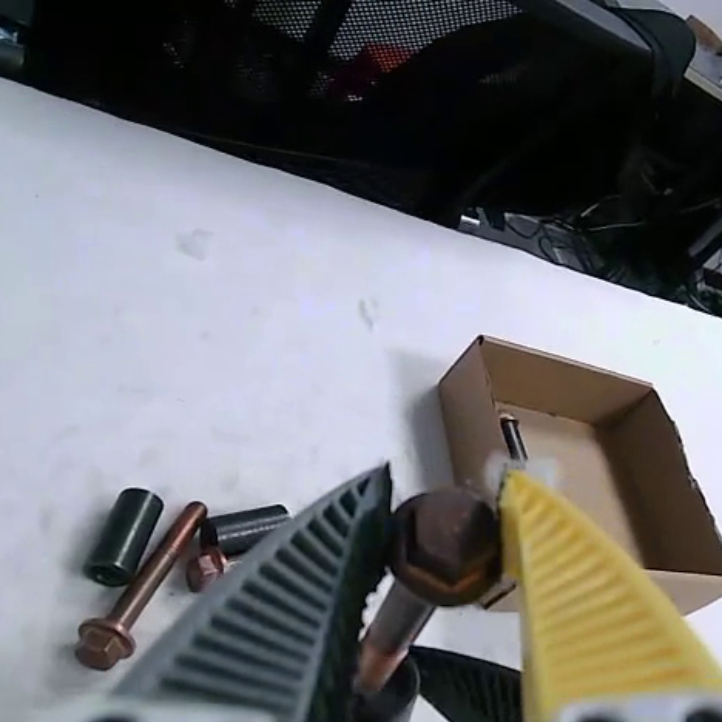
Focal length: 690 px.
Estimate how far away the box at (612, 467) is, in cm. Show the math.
Physical size ≈ 18.9 cm
Opposite edges: (446, 373), (718, 528)
Apparent size = √((718 - 446)² + (528 - 373)²) = 313 px
Distance from the camera = focal length × physical size / apparent size = 690 × 18.9 / 313 = 41.7 cm
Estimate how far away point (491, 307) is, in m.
0.52
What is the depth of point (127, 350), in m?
0.33
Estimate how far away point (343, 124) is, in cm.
64.9
